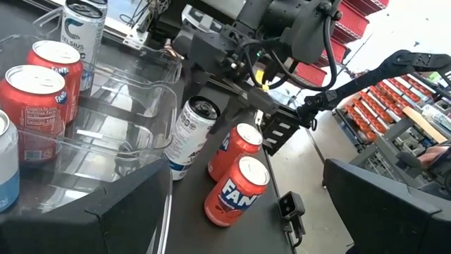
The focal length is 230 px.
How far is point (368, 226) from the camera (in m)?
0.077
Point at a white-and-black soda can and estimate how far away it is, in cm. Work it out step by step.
Location: (188, 134)
Edge pixels: (174, 131), (203, 146)
Size in pixels = √((203 - 174)² + (146 - 131)²) = 33 px
Actual size ≈ 5.1 cm
Distance = focal length · actual size / size in pixels = 230 · 5.1 / 33 = 35.5 cm
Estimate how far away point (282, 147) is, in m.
2.527
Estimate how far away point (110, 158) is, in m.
0.305
